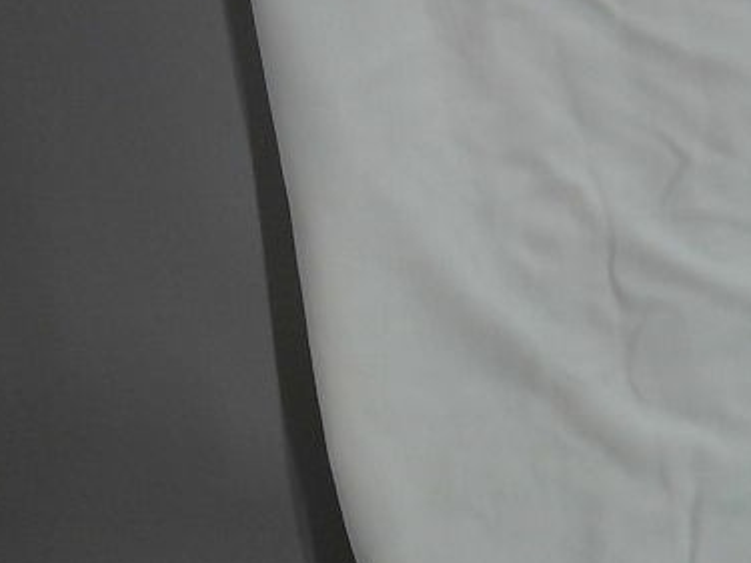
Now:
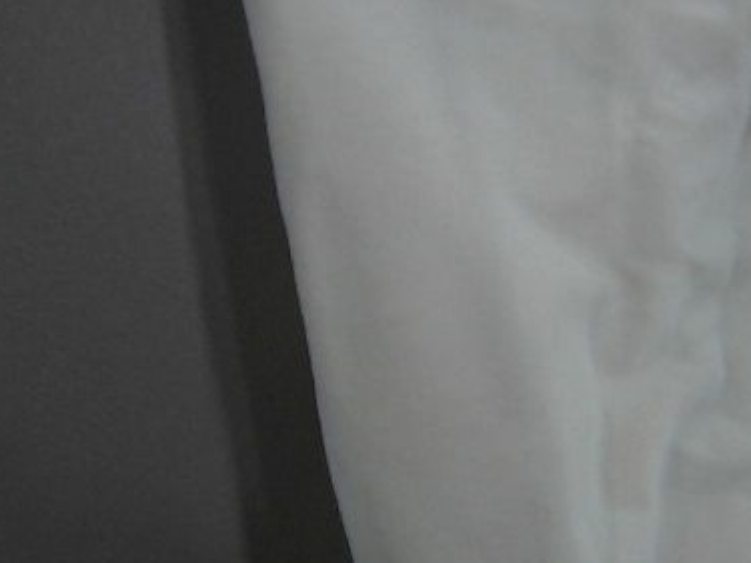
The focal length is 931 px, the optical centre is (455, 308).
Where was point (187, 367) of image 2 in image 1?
out of view
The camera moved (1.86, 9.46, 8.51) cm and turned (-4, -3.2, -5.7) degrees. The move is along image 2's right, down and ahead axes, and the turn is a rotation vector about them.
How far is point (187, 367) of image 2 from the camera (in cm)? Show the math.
In image 1: out of view, so can't triangulate
Estimated depth ≈ 15.2 cm
